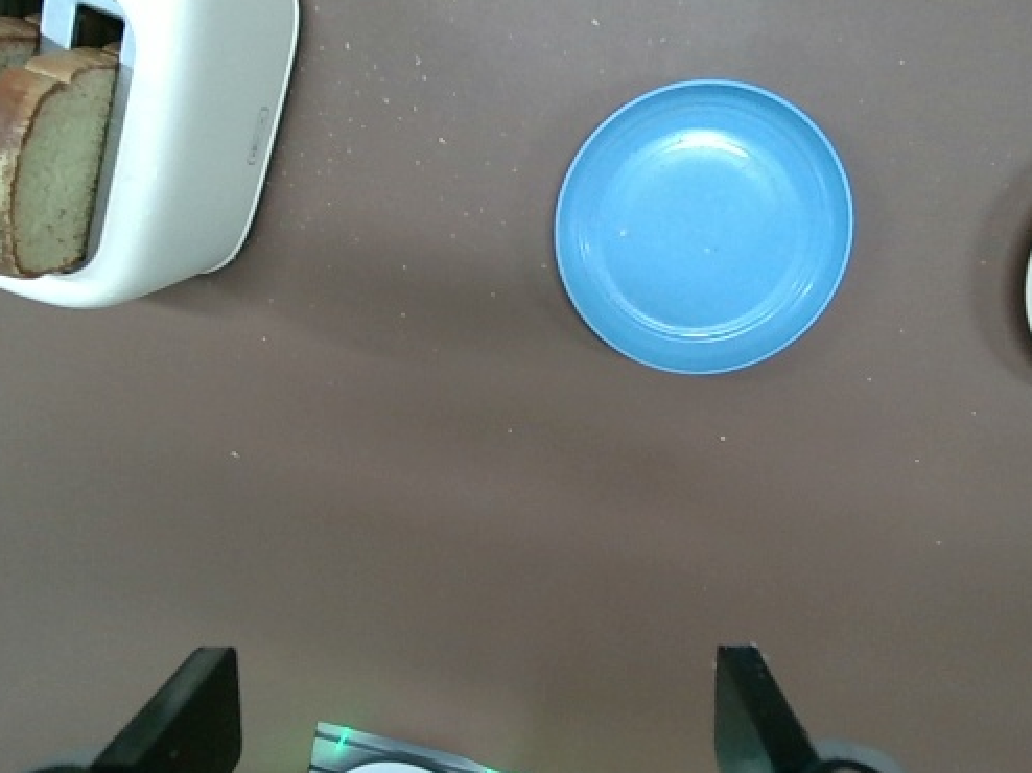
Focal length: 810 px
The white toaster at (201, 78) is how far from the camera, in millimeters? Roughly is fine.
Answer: Approx. 426 millimetres
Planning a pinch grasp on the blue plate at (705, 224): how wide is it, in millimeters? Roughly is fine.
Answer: Approx. 200 millimetres
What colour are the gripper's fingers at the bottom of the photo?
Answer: Black
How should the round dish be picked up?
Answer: Grip it gently by the rim and keep it level.
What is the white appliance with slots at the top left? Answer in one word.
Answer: Toaster
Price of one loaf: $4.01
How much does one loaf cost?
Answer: One loaf costs $4.01.
